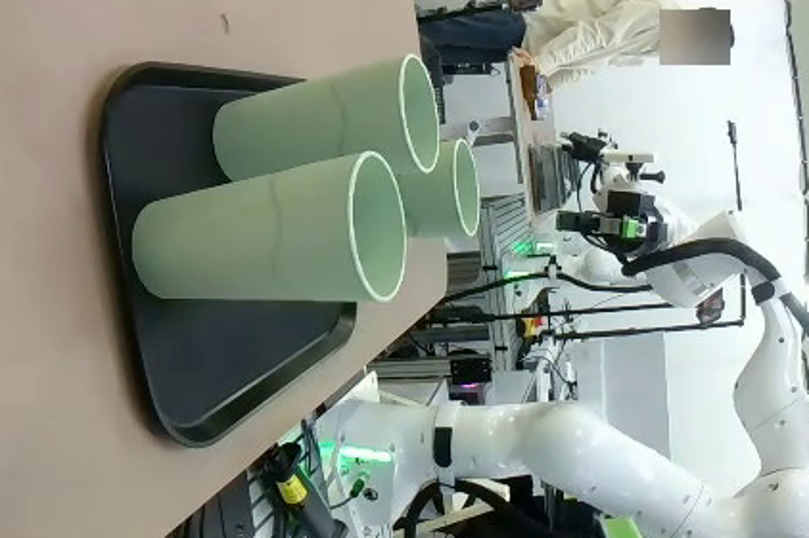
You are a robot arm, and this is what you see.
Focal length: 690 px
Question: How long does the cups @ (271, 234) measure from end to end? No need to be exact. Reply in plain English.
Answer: At its longest, the cups @ (271, 234) measures roughly 7 in.

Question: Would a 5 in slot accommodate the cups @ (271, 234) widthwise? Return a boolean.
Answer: True

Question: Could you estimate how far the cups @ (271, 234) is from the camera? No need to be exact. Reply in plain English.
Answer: The z-distance from the camera to the cups @ (271, 234) is 15 in.

